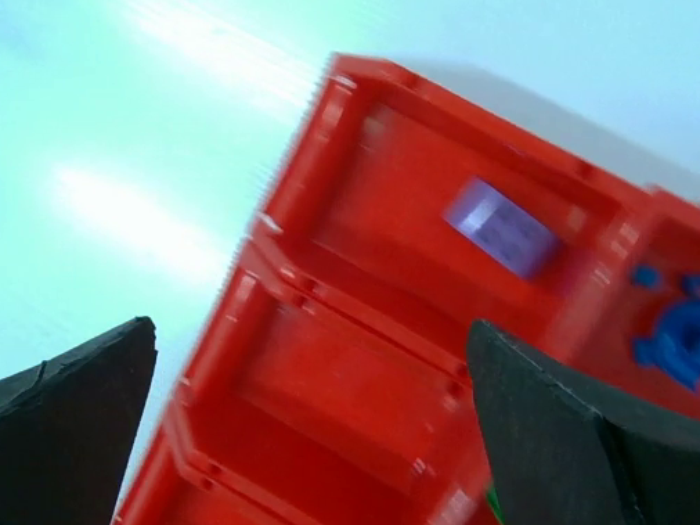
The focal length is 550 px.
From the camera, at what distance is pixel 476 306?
342mm

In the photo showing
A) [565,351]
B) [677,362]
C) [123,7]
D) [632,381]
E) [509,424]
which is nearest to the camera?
[509,424]

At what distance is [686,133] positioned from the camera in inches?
12.33

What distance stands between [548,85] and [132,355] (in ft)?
0.936

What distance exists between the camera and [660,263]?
1.035 ft

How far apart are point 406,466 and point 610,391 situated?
11.41 inches

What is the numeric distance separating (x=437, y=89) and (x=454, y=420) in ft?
0.659

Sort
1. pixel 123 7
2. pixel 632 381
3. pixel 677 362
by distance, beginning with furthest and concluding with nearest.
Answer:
pixel 123 7 > pixel 632 381 > pixel 677 362

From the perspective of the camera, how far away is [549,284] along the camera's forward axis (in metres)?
0.320

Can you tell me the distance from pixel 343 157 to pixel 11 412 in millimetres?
273

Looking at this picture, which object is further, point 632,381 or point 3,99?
point 3,99

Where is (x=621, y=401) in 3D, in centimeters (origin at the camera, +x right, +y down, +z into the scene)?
(4.5, 2.3, 9.1)

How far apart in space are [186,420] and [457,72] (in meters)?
0.265

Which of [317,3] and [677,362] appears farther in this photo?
[317,3]

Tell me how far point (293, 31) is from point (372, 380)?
0.230 meters

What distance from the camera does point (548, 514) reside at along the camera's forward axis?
0.312ft

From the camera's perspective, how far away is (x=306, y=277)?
280mm

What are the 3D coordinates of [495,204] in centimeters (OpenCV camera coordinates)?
(8.3, -3.3, 31.5)

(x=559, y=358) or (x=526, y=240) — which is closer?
(x=559, y=358)

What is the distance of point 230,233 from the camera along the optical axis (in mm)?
366

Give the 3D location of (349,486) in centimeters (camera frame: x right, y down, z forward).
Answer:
(-0.1, 14.0, 33.9)

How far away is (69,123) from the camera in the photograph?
1.232ft

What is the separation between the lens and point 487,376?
0.428 ft
